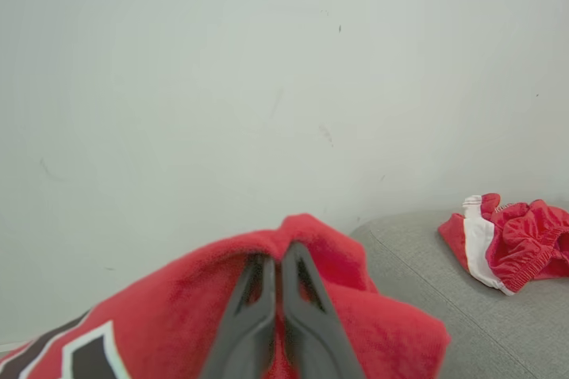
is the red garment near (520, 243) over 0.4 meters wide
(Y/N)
N
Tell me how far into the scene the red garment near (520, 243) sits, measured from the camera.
0.458 meters
